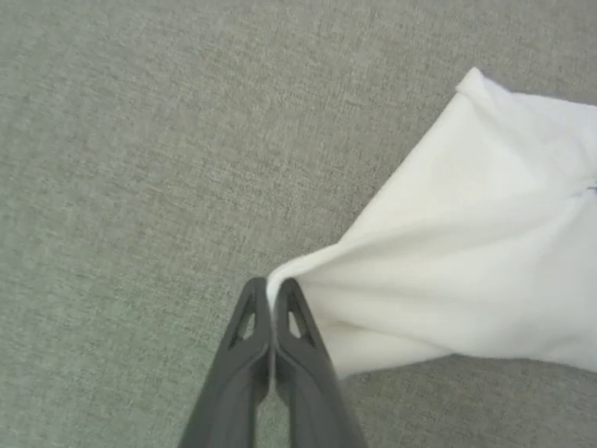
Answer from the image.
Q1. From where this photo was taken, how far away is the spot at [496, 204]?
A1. 5.5 inches

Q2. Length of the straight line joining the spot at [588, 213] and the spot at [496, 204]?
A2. 1.4 inches

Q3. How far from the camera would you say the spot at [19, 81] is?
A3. 5.1 inches

